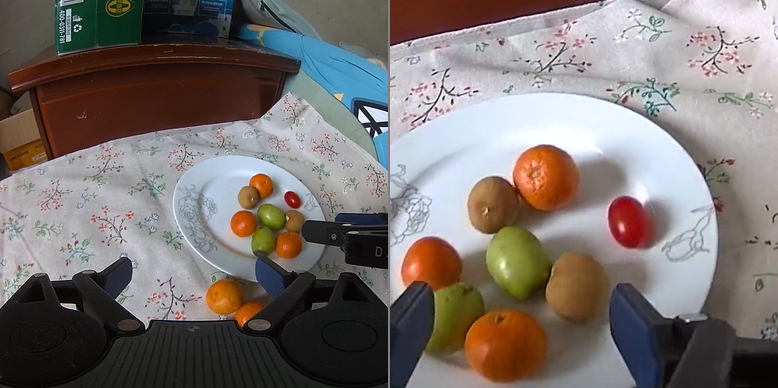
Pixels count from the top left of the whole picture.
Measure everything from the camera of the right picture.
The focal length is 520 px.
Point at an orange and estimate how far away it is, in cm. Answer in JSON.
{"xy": [505, 343], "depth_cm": 19.6}
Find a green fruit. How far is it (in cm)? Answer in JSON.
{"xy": [456, 317], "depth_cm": 21.2}
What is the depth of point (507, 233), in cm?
23.7
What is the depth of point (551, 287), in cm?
21.9
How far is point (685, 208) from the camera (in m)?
0.24
